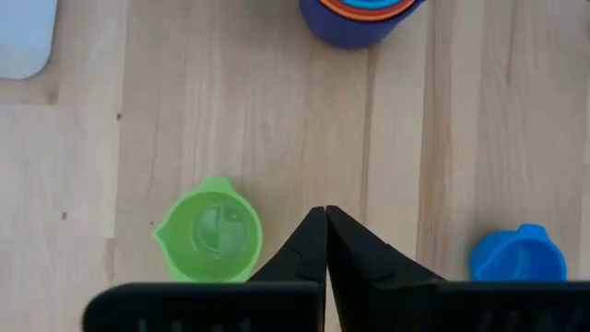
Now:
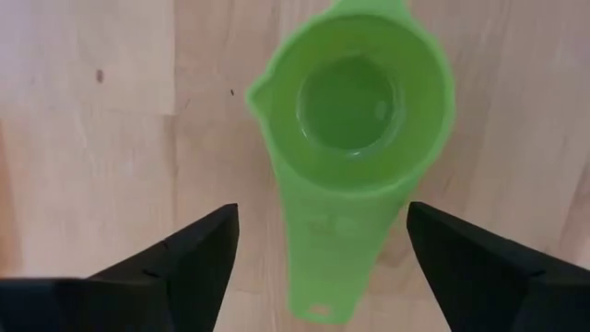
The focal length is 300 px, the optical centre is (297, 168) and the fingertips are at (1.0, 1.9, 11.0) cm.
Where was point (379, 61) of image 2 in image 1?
[234, 206]
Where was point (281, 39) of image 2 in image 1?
[182, 190]
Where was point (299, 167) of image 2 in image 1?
[185, 269]
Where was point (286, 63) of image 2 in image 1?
[177, 212]
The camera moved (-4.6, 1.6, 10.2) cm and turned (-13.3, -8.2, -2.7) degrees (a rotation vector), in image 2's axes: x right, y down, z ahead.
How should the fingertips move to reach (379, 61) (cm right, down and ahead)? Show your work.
Match in image 1: (234, 206)
Lens distortion: small
Without the rotation = (234, 206) rotated by (13.3, 8.2, 2.7) degrees = (278, 134)
Parallax in x = 278 - 379 = -101 px
Pixels from centre = 278 - 297 = -19 px
Depth = (focal length * move right - pixels from centre * move ahead) / parallax = (300 * (-4.6) - (-19) * 10.2) / (-101) = (-1380 - (-193.8)) / (-101) = -1186.2 / (-101) = 11.7 cm
Right of the camera = (x - centre x) * depth / focal length = (379 - 297) * 11.7 / 300 = 3.2 cm
Down from the camera = (y - centre y) * depth / focal length = (61 - 168) * 11.7 / 300 = -4.2 cm
From the fingertips = (right, down, depth) - fingertips = (3.2, -4.2, 11.7) - (1.0, 1.9, 11.0) = (2.2, -6.1, 0.7) cm
Between the fingers? no
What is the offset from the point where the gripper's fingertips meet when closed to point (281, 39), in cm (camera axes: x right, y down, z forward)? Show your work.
Match in image 1: (182, 190)
Lens distortion: small
Without the rotation = (182, 190) rotated by (13.3, 8.2, 2.7) degrees = (229, 116)
Parallax in y = 116 - 39 = 77 px
Pixels from centre = 116 - 168 = -52 px
Depth = (focal length * move down - pixels from centre * move ahead) / parallax = (300 * 1.6 - (-52) * 10.2) / 77 = (480 - (-530.4)) / 77 = 1010.4 / 77 = 13.1 cm
Right of the camera = (x - centre x) * depth / focal length = (281 - 297) * 13.1 / 300 = -0.7 cm
Down from the camera = (y - centre y) * depth / focal length = (39 - 168) * 13.1 / 300 = -5.6 cm
From the fingertips = (right, down, depth) - fingertips = (-0.7, -5.6, 13.1) - (1.0, 1.9, 11.0) = (-1.7, -7.5, 2.1) cm
Between the fingers? no
